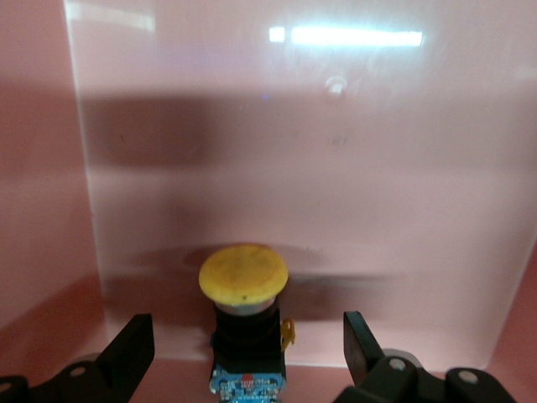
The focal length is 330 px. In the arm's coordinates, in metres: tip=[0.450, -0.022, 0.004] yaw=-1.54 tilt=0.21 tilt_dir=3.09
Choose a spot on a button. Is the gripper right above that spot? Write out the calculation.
Button: pixel (243, 290)
Going straight down, the gripper lands at: (248, 321)
Gap right in the picture ≈ 0.000 m
Gap up in the picture ≈ 0.033 m
Picture right, in the arm's axes = (cos(yaw), sin(yaw)) = (cos(-1.54), sin(-1.54)) = (0.031, -1.000)
Picture up, in the arm's axes = (-sin(yaw), cos(yaw)) = (1.000, 0.031)
Move = gap right × picture right + gap up × picture up = 0.000 × (0.031, -1.000) + 0.033 × (1.000, 0.031) = (0.033, 0.001) m
Target = tip + move = (0.450, -0.022) + (0.033, 0.001) = (0.483, -0.021) m
Distance to move = √(0.033² + 0.001²) = 0.033 m
Lined up (within 0.02 m)? 0.033 ≥ 0.02, so no
